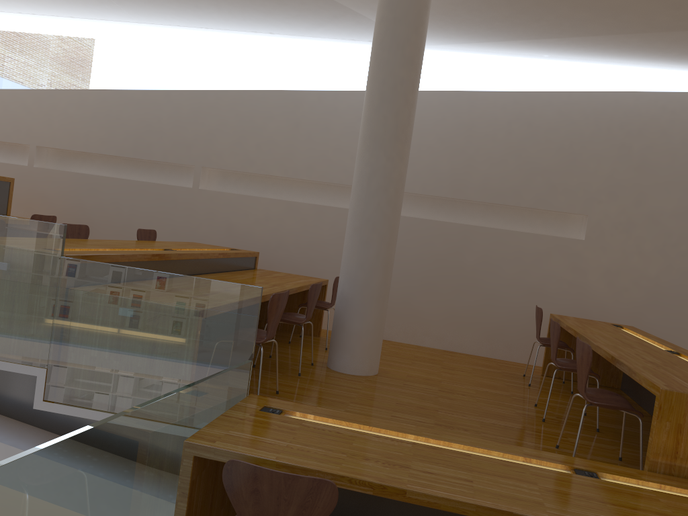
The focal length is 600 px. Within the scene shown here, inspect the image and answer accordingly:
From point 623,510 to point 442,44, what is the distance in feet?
17.1

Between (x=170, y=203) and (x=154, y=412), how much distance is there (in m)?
5.18

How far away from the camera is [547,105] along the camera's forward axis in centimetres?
624

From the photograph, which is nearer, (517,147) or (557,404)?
(557,404)

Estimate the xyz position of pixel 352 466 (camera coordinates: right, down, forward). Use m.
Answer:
(0.03, 0.79, 2.26)

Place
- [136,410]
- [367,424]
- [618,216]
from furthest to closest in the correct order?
[618,216], [367,424], [136,410]

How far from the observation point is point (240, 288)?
3.02m

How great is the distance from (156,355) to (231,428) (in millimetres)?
802

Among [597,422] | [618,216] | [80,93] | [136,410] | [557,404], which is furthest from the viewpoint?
[80,93]

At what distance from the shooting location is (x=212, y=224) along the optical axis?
6939 millimetres

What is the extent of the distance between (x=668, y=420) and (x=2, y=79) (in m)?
8.15

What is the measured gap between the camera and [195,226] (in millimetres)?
6983

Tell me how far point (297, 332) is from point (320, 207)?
57.1 inches

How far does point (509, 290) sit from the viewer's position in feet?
20.8

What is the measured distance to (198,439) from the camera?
2309 millimetres

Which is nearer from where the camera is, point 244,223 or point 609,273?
point 609,273

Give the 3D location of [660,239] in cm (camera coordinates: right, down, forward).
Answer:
(322, -19, 606)

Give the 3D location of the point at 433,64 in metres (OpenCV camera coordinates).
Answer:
(0.99, -2.13, 6.57)

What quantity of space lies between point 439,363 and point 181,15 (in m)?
4.72

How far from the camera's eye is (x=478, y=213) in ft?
21.7

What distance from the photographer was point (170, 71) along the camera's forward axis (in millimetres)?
7140

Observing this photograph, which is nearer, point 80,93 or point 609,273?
point 609,273

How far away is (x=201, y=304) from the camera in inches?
120
